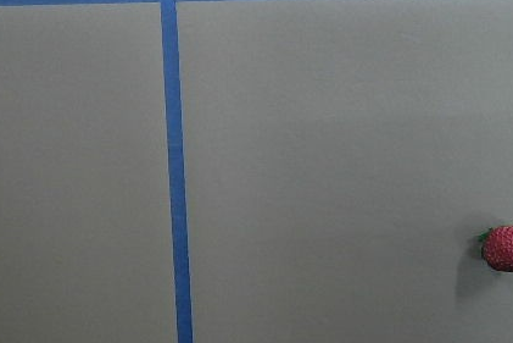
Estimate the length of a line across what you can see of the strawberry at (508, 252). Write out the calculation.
Actual size ≈ 2.9 cm
Edges: (508, 226), (508, 271)
Apparent size = 271 - 226 = 45 px
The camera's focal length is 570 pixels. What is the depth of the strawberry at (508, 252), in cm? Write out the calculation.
Distance = focal length * actual size / apparent size = 570 * 2.9 / 45 = 36.7 cm
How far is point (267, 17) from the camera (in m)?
0.355
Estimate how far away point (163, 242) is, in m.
0.360
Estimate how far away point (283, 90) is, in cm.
35.9
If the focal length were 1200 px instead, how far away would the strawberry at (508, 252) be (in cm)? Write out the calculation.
Distance = focal length * actual size / apparent size = 1200 * 2.9 / 45 = 77.3 cm
